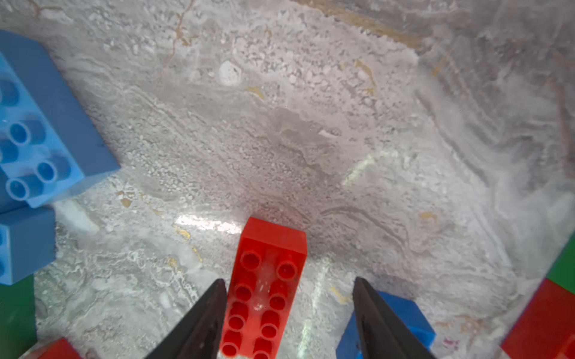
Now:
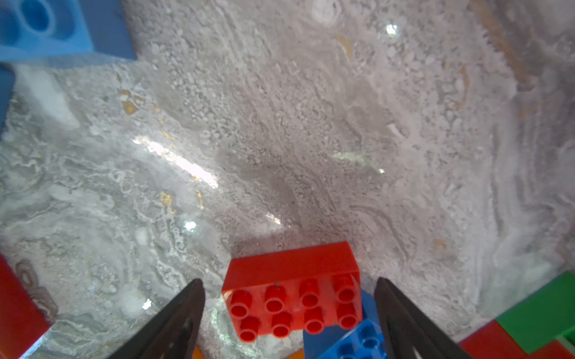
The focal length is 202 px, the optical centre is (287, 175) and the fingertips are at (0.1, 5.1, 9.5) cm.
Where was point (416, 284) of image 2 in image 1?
[427, 265]
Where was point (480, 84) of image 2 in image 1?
[380, 66]
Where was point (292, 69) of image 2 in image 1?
[224, 126]
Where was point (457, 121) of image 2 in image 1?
[378, 103]
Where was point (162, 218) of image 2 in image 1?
[174, 279]
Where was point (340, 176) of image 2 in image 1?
[299, 190]
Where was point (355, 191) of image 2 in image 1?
[318, 197]
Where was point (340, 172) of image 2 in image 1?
[298, 187]
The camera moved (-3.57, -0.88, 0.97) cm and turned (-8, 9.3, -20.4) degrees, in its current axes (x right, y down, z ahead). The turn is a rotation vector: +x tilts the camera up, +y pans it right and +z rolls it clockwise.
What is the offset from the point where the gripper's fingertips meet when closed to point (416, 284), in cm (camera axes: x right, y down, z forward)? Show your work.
In image 1: (427, 265)
Lens distortion: small
With the camera's turn undone = (427, 265) rotated by (8, -9.3, 20.4) degrees = (348, 259)
Disparity in x = 348 − 416 = -68 px
Pixels from centre = 348 − 287 = 61 px
Depth = (focal length × move right − pixels from centre × move ahead) / disparity = (202 × (-3.57) − 61 × 0.97) / (-68) = (-721.14 − 59.17) / (-68) = -780.31 / (-68) = 11.5 cm
Right of the camera ≈ 7.4 cm
Down from the camera ≈ 5.8 cm
From the fingertips = (right, down, depth) − fingertips = (7.4, 5.8, 11.5) − (0.1, 5.1, 9.5) = (7.3, 0.7, 2.0) cm
Between the fingers? no
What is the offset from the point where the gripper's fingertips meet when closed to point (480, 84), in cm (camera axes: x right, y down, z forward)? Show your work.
In image 1: (380, 66)
Lens distortion: small
With the camera's turn undone = (380, 66) rotated by (8, -9.3, 20.4) degrees = (385, 72)
Disparity in x = 385 − 480 = -95 px
Pixels from centre = 385 − 287 = 98 px
Depth = (focal length × move right − pixels from centre × move ahead) / disparity = (202 × (-3.57) − 98 × 0.97) / (-95) = (-721.14 − 95.06) / (-95) = -816.2 / (-95) = 8.6 cm
Right of the camera ≈ 8.2 cm
Down from the camera ≈ -3.6 cm
From the fingertips = (right, down, depth) − fingertips = (8.2, -3.6, 8.6) − (0.1, 5.1, 9.5) = (8.1, -8.7, -0.9) cm
Between the fingers? no
